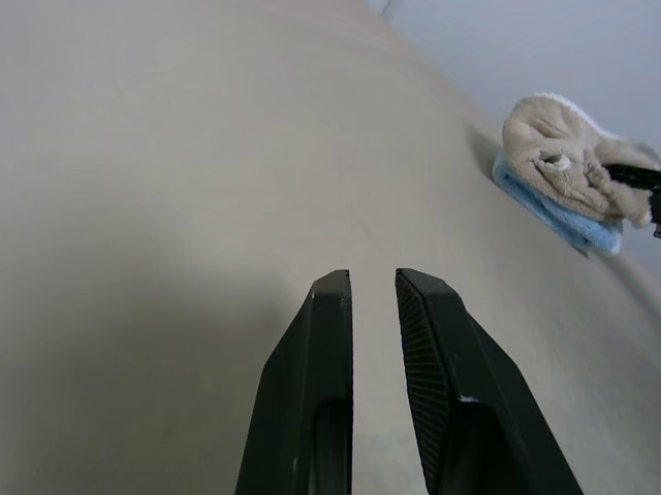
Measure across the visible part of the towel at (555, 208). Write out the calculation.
True size ~ 14.9 cm
Endpoints: (492, 171), (620, 248)
Size in pixels = sqrt((620 - 492)**2 + (248 - 171)**2) = 149 px
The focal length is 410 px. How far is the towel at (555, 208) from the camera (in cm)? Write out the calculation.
Depth = focal length * true size / size in pixels = 410 * 14.9 / 149 = 41.0 cm
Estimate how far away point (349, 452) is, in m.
0.064
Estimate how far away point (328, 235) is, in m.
0.206
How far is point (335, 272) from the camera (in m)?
0.094
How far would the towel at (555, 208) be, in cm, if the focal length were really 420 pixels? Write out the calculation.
Depth = focal length * true size / size in pixels = 420 * 14.9 / 149 = 42.0 cm
